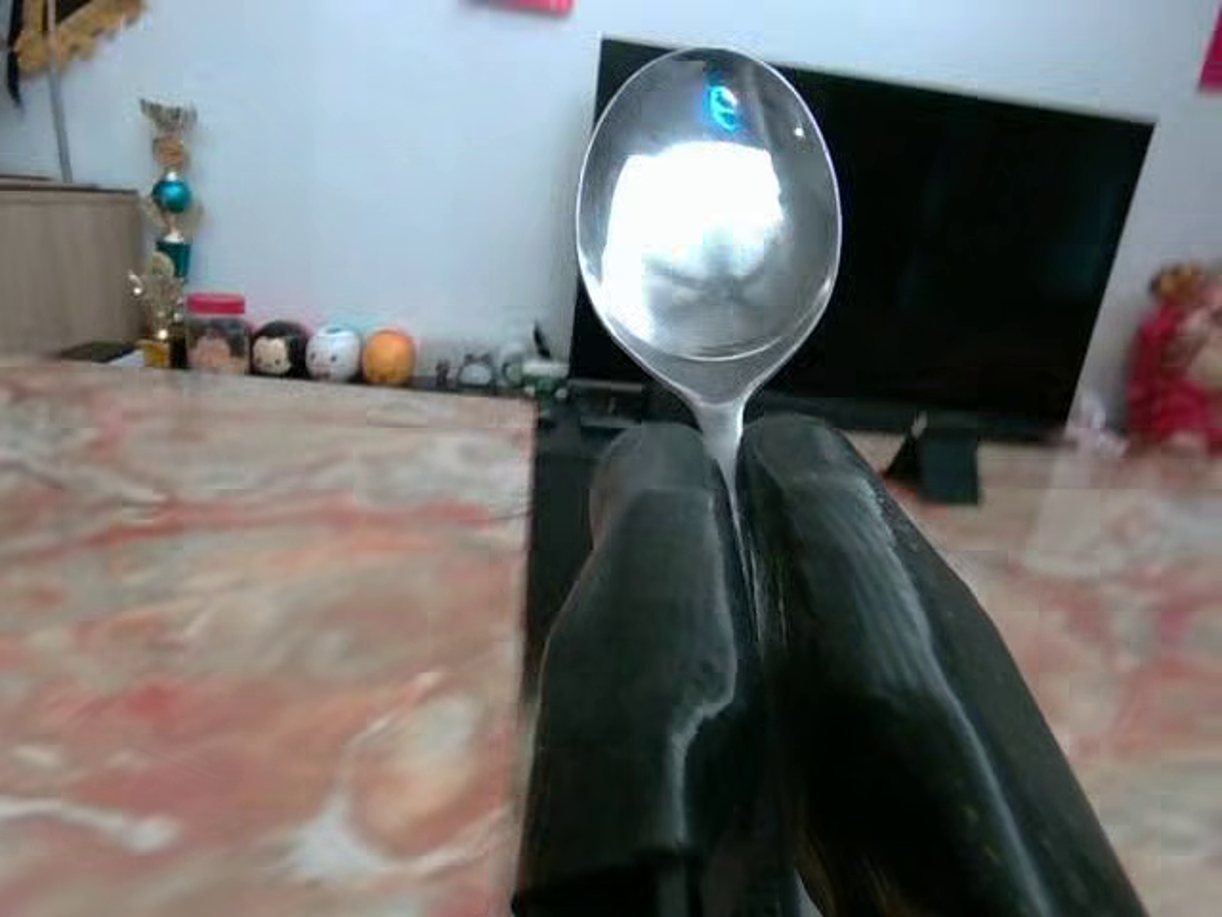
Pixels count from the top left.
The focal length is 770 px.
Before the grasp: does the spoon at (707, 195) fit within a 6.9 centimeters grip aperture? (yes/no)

yes

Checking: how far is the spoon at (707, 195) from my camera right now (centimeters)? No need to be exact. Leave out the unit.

12

